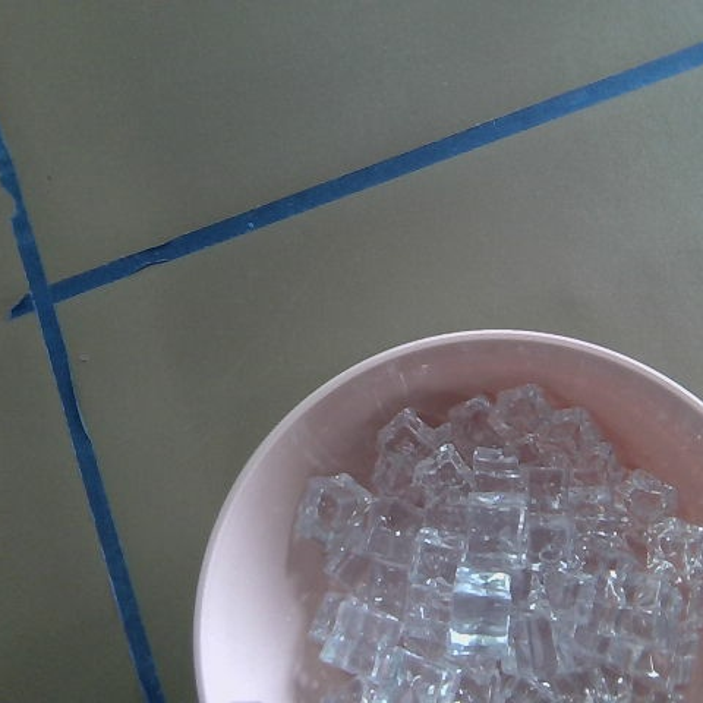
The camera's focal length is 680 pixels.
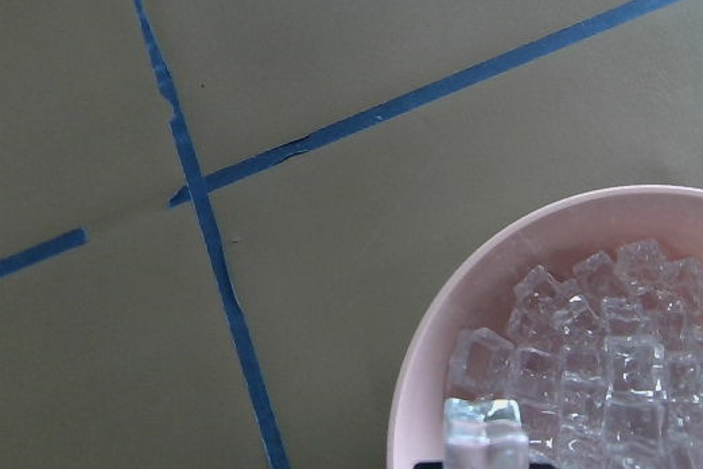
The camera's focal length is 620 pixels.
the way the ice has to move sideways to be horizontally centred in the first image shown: left.
